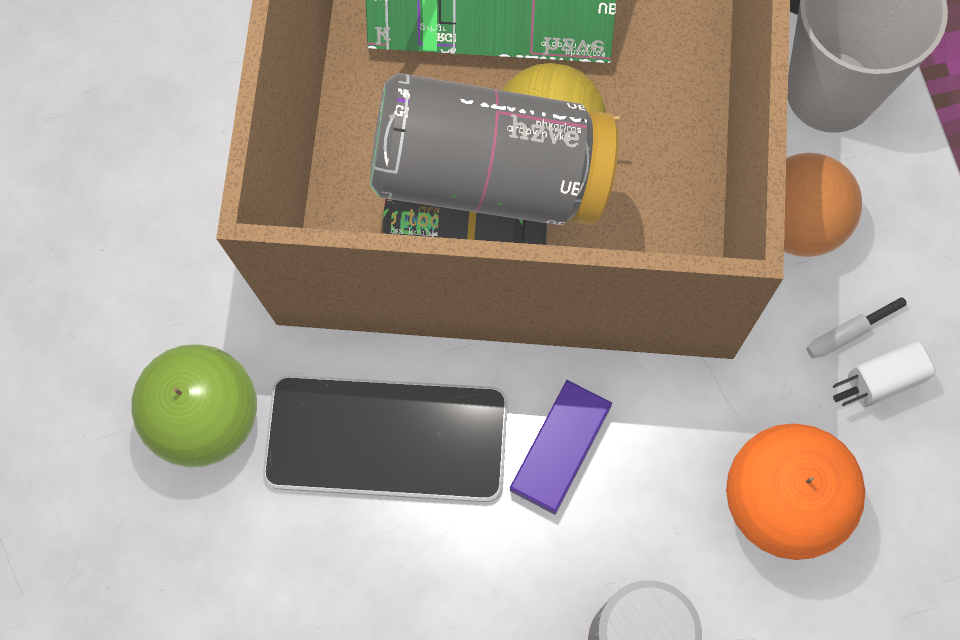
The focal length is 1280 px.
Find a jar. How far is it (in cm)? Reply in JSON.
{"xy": [492, 151], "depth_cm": 70.8}
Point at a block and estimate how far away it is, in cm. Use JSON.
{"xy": [560, 447], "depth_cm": 79.9}
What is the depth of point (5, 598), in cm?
80.3
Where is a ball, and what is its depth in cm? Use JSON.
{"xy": [819, 204], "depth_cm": 78.6}
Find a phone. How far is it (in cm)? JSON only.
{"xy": [386, 438], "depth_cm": 81.4}
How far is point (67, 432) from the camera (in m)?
0.831
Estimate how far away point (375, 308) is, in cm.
78.6
